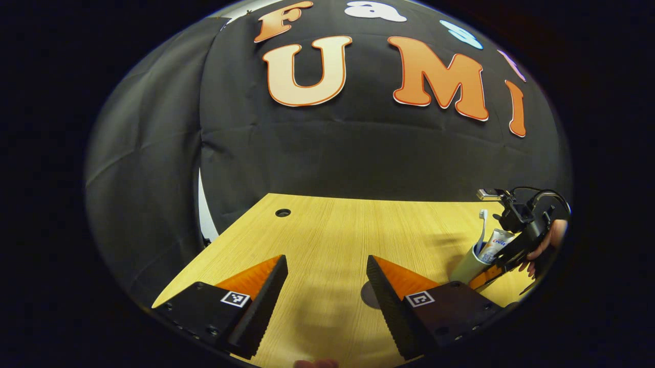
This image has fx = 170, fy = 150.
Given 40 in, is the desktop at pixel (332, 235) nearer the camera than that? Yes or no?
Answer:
yes
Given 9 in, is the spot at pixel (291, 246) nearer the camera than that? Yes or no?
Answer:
no
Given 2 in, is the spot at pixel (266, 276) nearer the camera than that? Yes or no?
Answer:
no
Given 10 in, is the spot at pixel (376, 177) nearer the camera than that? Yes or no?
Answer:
no
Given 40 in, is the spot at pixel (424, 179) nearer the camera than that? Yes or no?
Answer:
yes
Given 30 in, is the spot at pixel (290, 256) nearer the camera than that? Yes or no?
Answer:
yes
